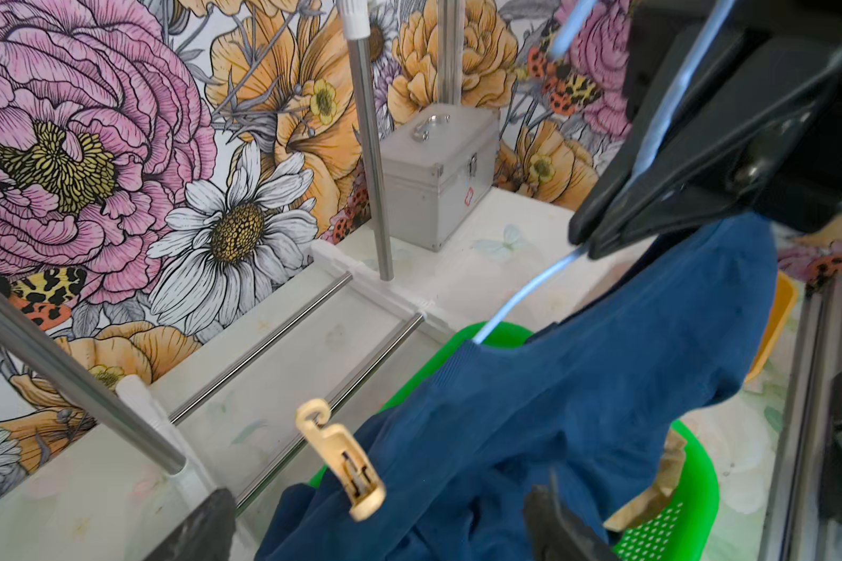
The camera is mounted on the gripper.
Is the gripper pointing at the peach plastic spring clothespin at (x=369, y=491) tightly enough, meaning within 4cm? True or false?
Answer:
false
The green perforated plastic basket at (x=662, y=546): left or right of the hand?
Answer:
right
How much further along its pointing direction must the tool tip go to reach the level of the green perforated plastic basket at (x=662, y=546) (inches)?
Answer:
4.5in
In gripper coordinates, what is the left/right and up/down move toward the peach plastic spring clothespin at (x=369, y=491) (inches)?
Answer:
left: 0.3in / down: 2.0in
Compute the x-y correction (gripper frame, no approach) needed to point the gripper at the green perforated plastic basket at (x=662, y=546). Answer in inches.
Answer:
right: 8.9in / down: 8.0in
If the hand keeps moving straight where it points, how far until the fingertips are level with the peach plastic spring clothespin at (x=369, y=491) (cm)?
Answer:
4.4cm
